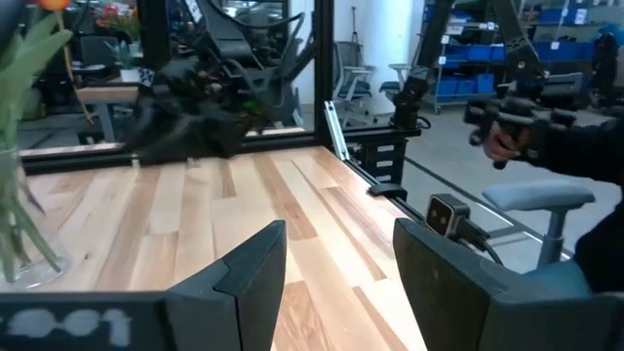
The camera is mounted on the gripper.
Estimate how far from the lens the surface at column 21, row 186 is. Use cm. 31.4
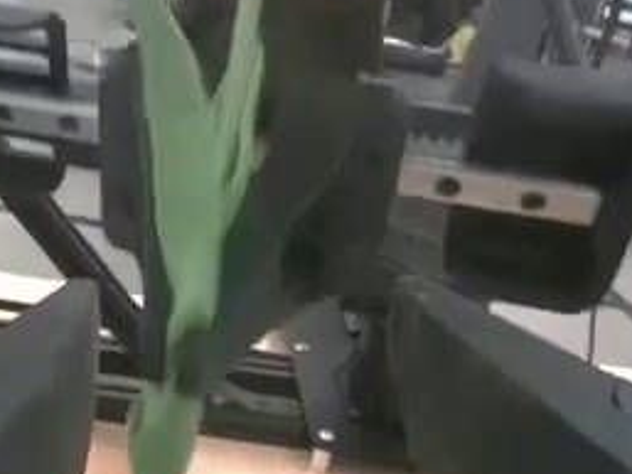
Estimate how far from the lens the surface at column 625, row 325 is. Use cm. 318.4
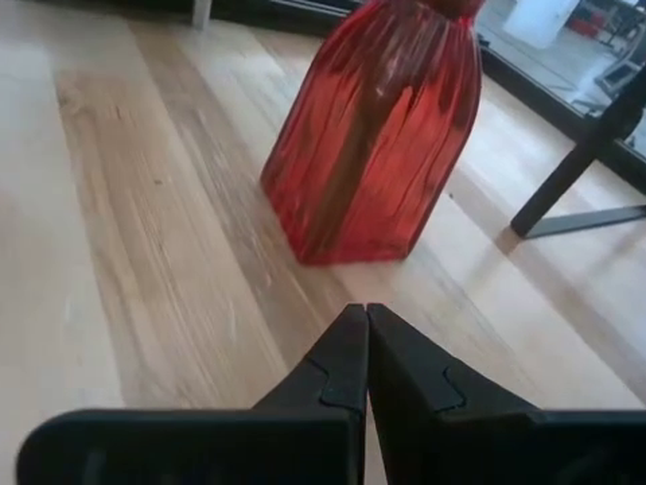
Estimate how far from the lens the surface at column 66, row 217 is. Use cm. 13.6
